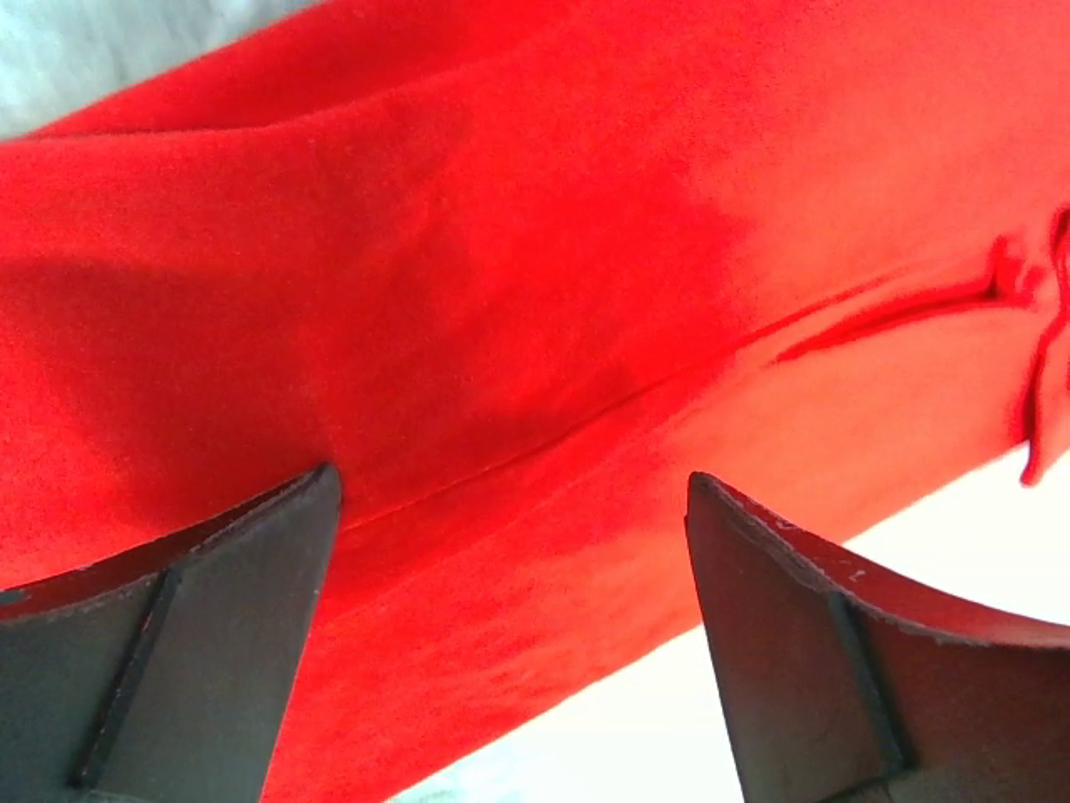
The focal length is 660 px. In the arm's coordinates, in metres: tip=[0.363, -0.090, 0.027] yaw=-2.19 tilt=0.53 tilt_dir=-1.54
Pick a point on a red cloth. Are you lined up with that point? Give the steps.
Red cloth: pixel (522, 263)
Spot straight below the gripper: (482, 447)
Offset right in the image ≈ 0.011 m
Offset up in the image ≈ 0.046 m
Image right, in the arm's axes = (cos(yaw), sin(yaw)) = (cos(-2.19), sin(-2.19)) = (-0.580, -0.814)
Image up, in the arm's axes = (-sin(yaw), cos(yaw)) = (0.814, -0.580)
Move = offset right × image right + offset up × image up = 0.011 × (-0.580, -0.814) + 0.046 × (0.814, -0.580) = (0.031, -0.036) m
Goal = tip + move = (0.363, -0.090) + (0.031, -0.036) = (0.394, -0.126) m
Distance to move = √(0.031² + (-0.036)²) = 0.048 m
Lined up (within 0.02 m)? 0.048 ≥ 0.02, so no
